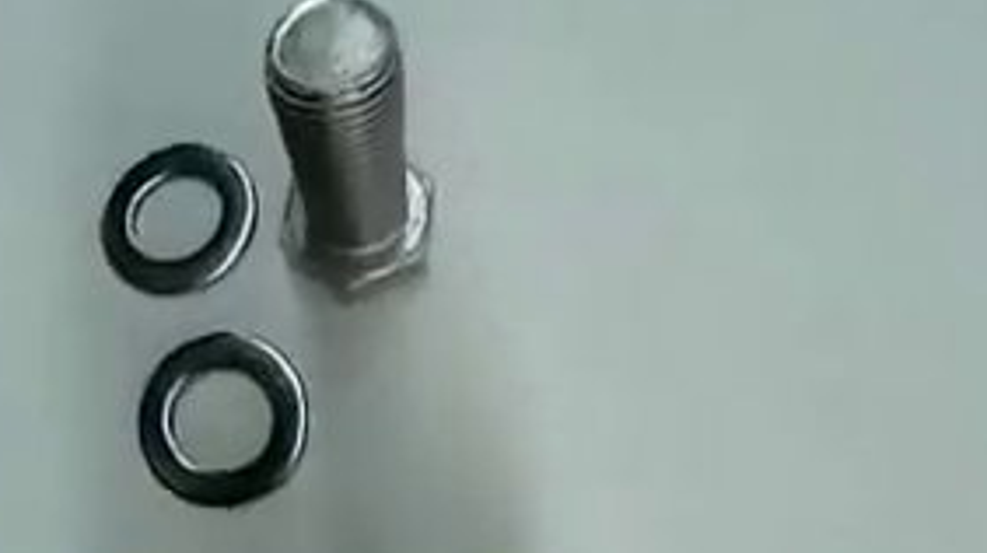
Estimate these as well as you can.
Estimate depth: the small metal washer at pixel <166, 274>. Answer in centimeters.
Around 16 centimetres.
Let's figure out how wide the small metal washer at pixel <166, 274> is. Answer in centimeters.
Probably around 4 centimetres.
